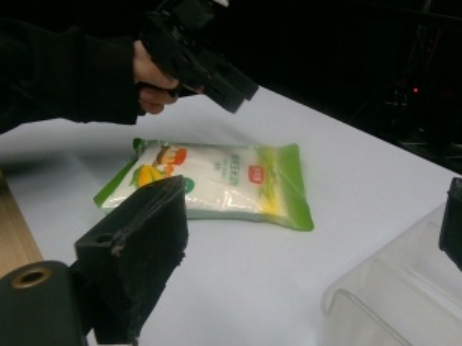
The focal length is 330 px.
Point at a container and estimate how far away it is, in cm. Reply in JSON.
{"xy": [416, 301], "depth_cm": 22.5}
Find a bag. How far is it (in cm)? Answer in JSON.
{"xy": [220, 181], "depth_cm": 36.6}
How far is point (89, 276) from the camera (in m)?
0.06
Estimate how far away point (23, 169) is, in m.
0.40
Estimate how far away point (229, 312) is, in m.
0.26
